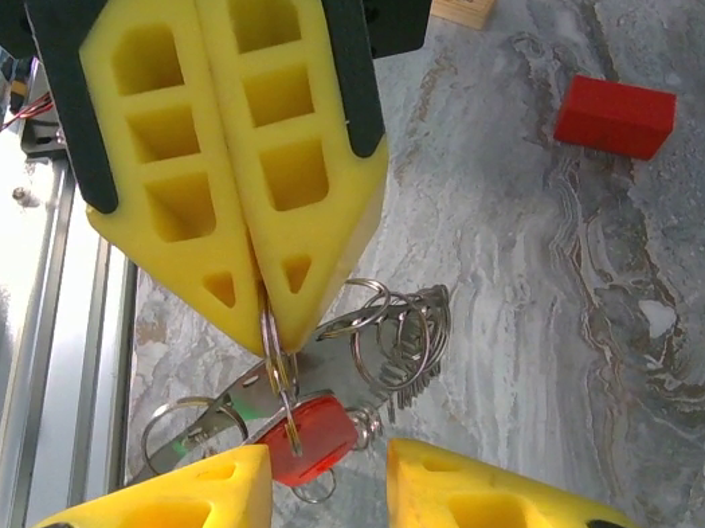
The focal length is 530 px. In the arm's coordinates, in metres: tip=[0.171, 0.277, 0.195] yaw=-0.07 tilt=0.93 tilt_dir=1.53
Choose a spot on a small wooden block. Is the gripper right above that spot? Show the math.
Small wooden block: pixel (461, 0)
Going straight down, the gripper lands at: (343, 516)
Error right in the picture ≈ 0.097 m
Error up in the picture ≈ 0.342 m
Picture right, in the arm's axes = (cos(yaw), sin(yaw)) = (cos(-0.07), sin(-0.07)) = (0.998, -0.070)
Picture up, in the arm's axes = (-sin(yaw), cos(yaw)) = (0.070, 0.998)
Move = error right * picture right + error up * picture up = 0.097 * (0.998, -0.070) + 0.342 * (0.070, 0.998) = (0.121, 0.335) m
Goal = tip + move = (0.171, 0.277) + (0.121, 0.335) = (0.292, 0.612) m
Length of the move = sqrt(0.121^2 + 0.335^2) = 0.356 m
Lined up (within 0.02 m)? 0.356 >= 0.02, so no
